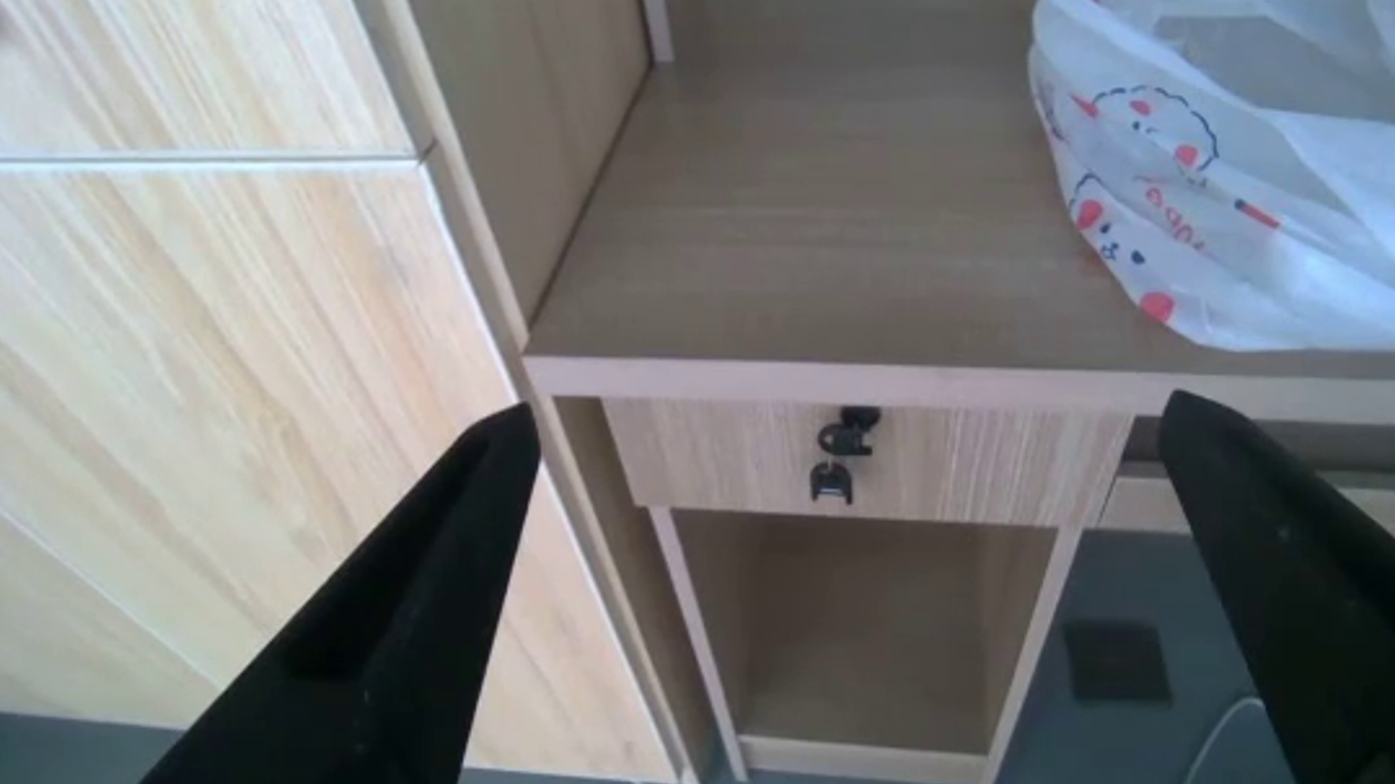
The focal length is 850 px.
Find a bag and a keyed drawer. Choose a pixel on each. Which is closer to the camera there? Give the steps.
Bag: pixel (1321, 146), depth: about 34.5 cm
Keyed drawer: pixel (1005, 469), depth: about 49.3 cm
Compare the depths: 34.5 < 49.3
Answer: bag
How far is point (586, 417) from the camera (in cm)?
52.3
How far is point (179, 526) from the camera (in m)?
0.614
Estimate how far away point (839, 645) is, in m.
0.966
